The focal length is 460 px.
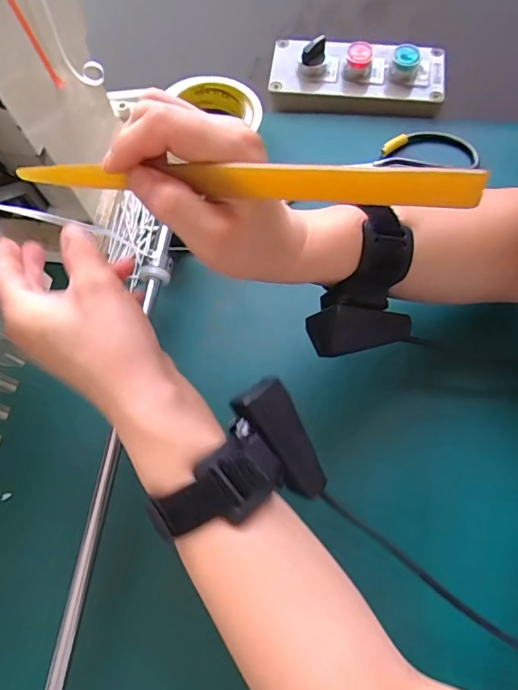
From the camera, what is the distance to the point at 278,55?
48.0 centimetres

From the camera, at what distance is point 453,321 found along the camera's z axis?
36.1cm

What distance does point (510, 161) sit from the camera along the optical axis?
45.9cm

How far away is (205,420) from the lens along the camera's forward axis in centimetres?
23.3

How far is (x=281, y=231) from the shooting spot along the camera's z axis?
0.772 feet

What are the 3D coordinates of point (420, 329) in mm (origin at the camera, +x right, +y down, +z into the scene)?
(127, -12, 364)

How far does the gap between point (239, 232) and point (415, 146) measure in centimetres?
31.9

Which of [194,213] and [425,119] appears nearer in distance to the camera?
[194,213]

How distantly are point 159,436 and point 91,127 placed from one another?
297mm

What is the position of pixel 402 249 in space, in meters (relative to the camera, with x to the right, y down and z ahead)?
(0.086, -0.058, 0.279)

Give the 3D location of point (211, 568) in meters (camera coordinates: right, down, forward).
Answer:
(-0.022, 0.103, 0.212)

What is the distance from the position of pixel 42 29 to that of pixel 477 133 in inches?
15.02

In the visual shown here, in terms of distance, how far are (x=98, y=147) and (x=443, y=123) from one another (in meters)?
0.328

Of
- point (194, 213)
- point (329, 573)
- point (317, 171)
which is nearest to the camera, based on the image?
point (317, 171)

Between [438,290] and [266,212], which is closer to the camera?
[266,212]

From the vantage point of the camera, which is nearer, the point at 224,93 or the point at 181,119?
the point at 181,119

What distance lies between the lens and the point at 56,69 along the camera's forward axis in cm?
33.4

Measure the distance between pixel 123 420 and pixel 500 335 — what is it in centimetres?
29.4

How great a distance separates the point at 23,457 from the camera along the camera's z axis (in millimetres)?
353

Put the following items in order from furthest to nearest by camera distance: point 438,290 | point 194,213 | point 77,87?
point 77,87
point 438,290
point 194,213

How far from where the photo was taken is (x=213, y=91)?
45.8cm

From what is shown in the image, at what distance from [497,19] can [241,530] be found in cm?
96.9

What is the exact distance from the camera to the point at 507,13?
2.608 ft
